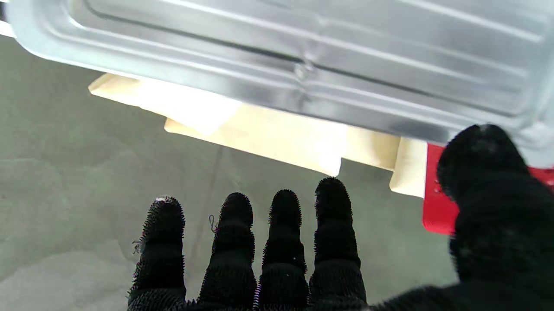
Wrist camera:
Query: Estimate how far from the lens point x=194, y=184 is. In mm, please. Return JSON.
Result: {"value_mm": 402}
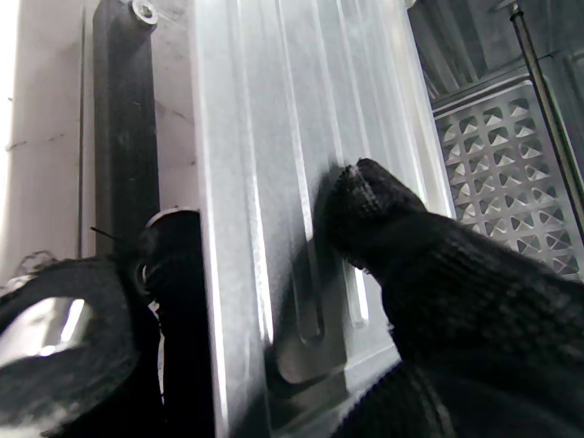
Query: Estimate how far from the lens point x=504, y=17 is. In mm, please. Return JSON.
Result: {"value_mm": 242}
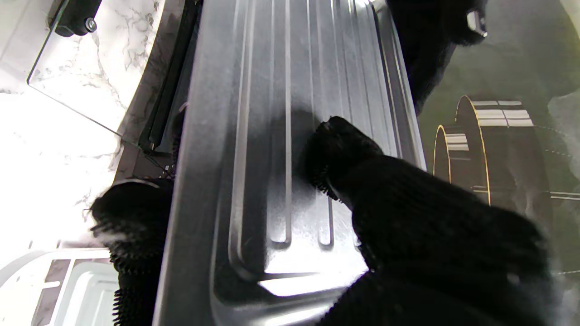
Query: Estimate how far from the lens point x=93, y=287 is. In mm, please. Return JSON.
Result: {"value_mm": 236}
